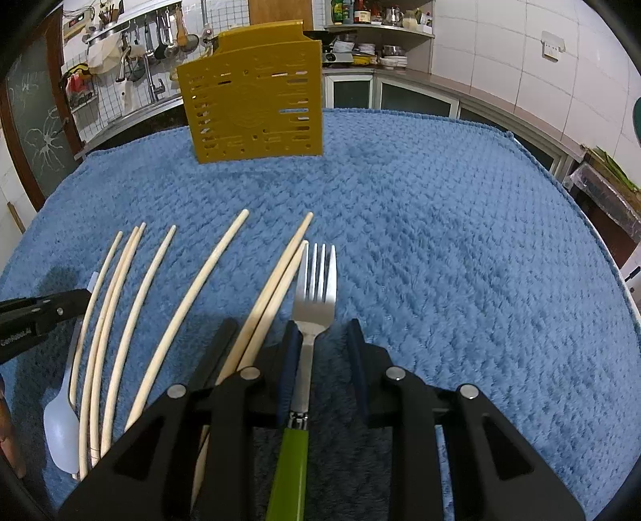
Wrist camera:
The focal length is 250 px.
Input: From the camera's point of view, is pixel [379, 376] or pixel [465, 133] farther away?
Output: pixel [465, 133]
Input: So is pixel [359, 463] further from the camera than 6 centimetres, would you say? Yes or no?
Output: yes
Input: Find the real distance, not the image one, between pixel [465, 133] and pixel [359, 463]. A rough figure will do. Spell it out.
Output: forty-seven centimetres
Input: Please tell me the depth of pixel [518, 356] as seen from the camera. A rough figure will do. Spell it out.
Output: eleven centimetres
